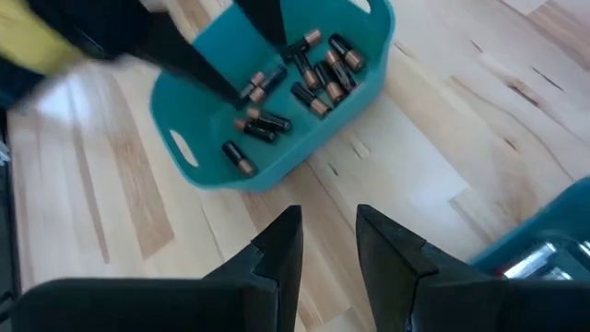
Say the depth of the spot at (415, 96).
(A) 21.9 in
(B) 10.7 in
B
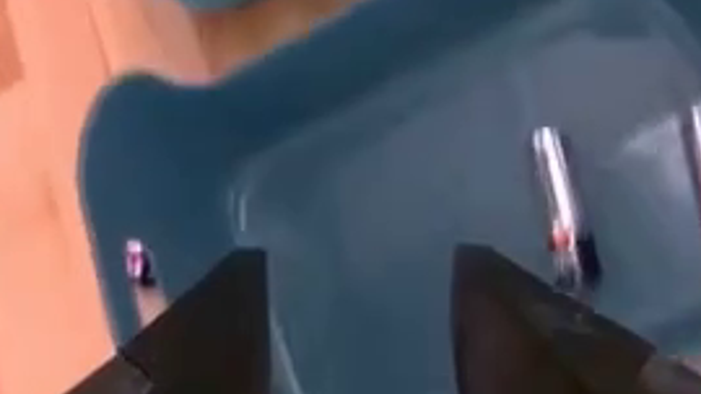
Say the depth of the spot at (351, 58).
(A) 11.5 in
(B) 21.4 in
A
